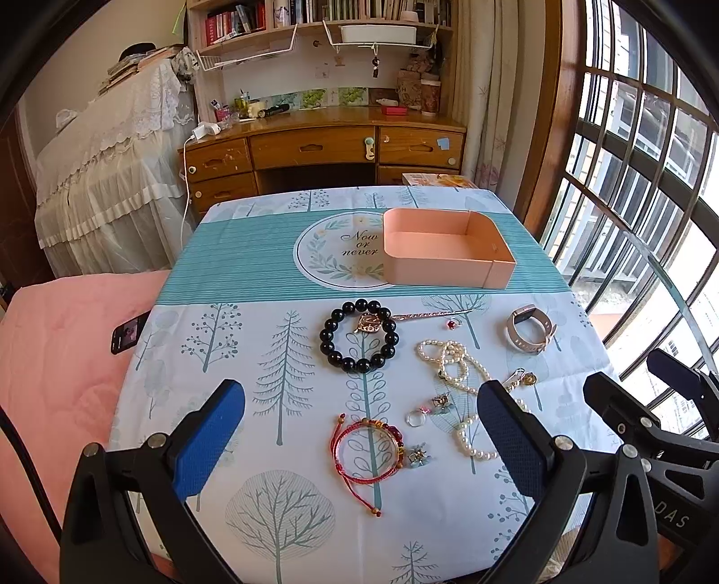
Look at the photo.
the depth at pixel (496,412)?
That's 9.1 centimeters.
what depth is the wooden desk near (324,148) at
Around 93.3 centimeters.
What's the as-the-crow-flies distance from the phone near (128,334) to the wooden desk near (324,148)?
Roughly 90.1 centimeters.
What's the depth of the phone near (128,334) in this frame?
47.7 centimeters or so.
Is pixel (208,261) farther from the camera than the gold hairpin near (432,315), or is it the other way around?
Pixel (208,261), by depth.
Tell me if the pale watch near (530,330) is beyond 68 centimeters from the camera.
Nope.
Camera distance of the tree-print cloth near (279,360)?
29.2 centimeters or so.
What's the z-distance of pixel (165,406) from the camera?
Close to 24.6 centimeters.
